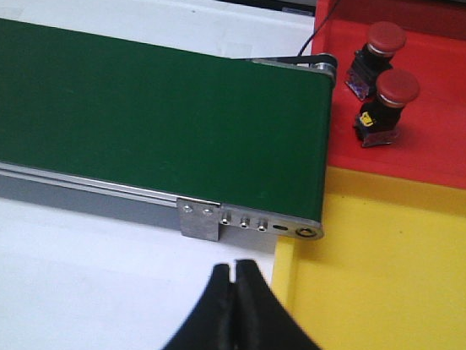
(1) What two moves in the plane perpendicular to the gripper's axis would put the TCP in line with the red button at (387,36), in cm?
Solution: Right: 14.5 cm / up: 6.0 cm
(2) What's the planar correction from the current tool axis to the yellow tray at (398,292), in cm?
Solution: Right: 13.8 cm / down: 14.3 cm
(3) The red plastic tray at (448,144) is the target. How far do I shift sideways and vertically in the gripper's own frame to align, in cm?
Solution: Right: 22.1 cm / down: 4.7 cm
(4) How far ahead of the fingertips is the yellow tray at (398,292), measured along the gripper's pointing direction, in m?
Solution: Approximately 0.204 m
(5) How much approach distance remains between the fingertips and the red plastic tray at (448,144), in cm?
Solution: Approximately 32.7 cm
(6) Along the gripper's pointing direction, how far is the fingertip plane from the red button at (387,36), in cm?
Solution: Approximately 33.0 cm
